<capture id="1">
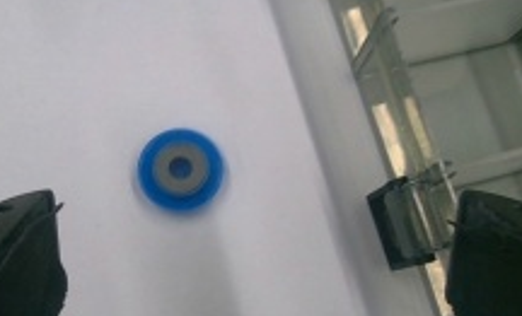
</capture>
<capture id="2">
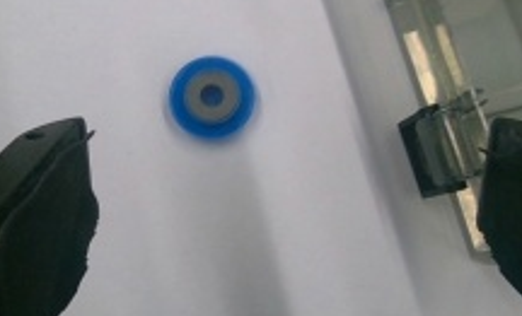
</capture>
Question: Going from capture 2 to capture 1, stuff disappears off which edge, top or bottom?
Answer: bottom

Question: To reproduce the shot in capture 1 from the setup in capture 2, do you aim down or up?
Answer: up

